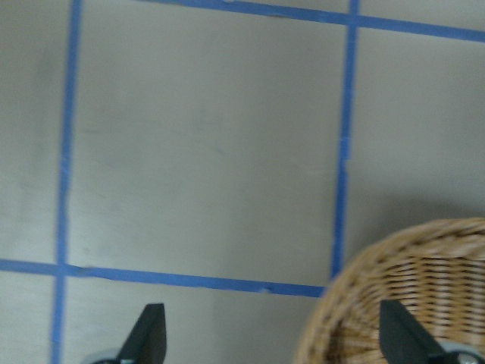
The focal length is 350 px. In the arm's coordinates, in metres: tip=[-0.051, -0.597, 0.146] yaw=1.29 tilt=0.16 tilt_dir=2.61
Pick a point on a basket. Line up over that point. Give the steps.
Basket: at (428, 265)
Going straight down, the gripper lands at: (252, 255)
Error right in the picture ≈ 0.148 m
Error up in the picture ≈ -0.010 m
Picture right, in the arm's axes = (cos(yaw), sin(yaw)) = (cos(1.29), sin(1.29)) = (0.277, 0.961)
Picture up, in the arm's axes = (-sin(yaw), cos(yaw)) = (-0.961, 0.277)
Move = error right × picture right + error up × picture up = 0.148 × (0.277, 0.961) + (-0.010) × (-0.961, 0.277) = (0.051, 0.139) m
Target = tip + move = (-0.051, -0.597) + (0.051, 0.139) = (0.000, -0.458) m
Distance to move = √(0.051² + 0.139²) = 0.148 m
Lined up before moving (within 0.02 m)? 0.148 ≥ 0.02, so no
